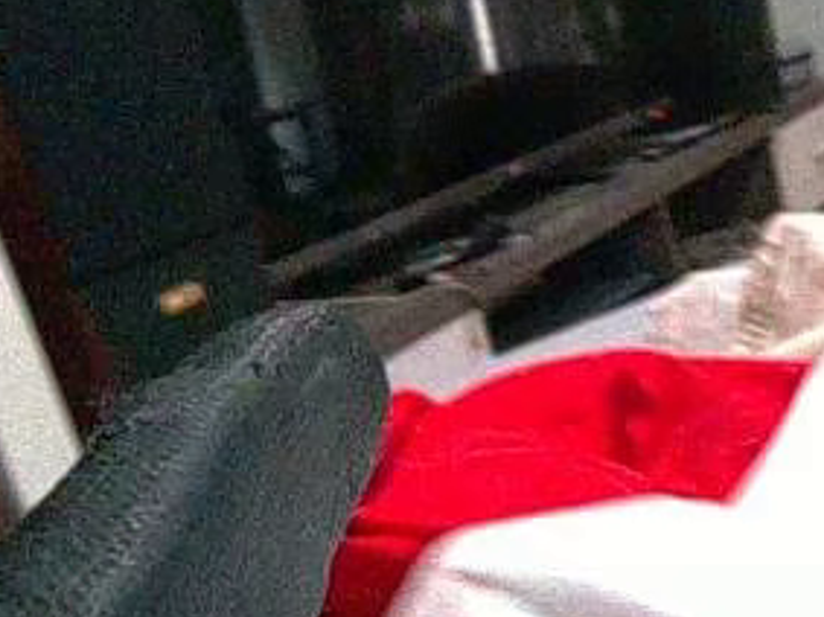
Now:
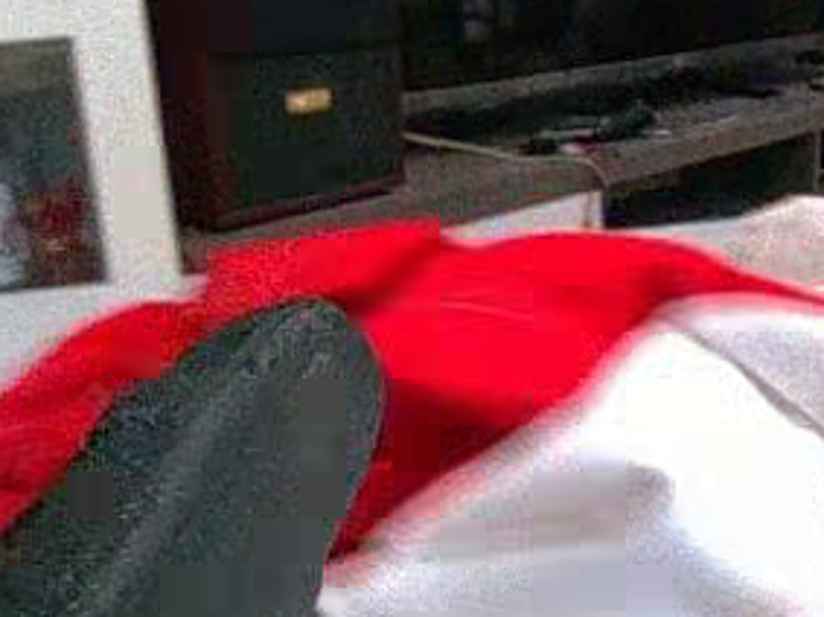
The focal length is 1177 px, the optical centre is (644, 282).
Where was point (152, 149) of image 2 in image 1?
[41, 386]
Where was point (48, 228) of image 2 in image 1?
out of view
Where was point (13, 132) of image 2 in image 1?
out of view
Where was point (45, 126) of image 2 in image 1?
out of view
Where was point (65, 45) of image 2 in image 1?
out of view
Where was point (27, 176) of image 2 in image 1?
out of view
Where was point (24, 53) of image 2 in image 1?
out of view
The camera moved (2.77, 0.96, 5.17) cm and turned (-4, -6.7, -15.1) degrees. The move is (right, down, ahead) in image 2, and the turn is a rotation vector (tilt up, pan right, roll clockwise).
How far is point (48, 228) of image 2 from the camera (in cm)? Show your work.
Same point in image 1: out of view, so can't triangulate
Estimated depth ≈ 102.6 cm
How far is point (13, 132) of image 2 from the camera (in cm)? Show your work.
Same point in image 1: out of view, so can't triangulate
Estimated depth ≈ 97.6 cm
